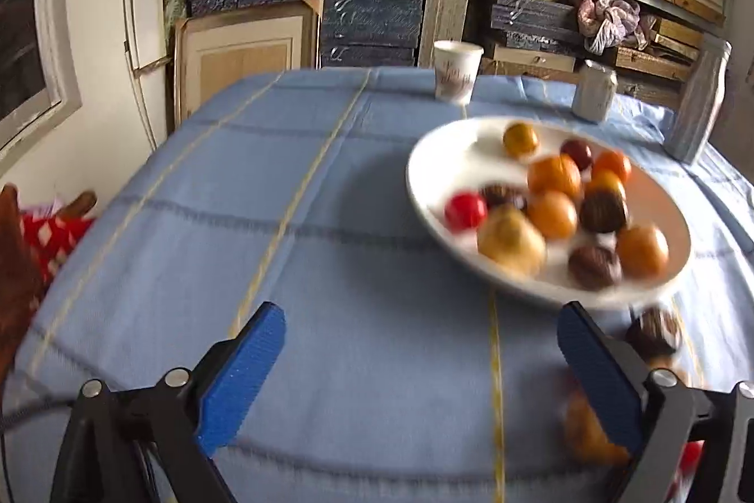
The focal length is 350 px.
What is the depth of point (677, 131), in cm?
41.8
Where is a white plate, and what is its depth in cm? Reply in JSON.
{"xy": [426, 179], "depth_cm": 27.8}
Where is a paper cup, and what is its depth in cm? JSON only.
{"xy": [457, 70], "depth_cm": 45.3}
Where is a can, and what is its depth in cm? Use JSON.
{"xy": [594, 90], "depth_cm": 46.0}
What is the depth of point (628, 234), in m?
0.222
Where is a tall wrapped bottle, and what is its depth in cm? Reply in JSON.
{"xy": [701, 103], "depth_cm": 37.1}
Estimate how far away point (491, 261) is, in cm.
19.8
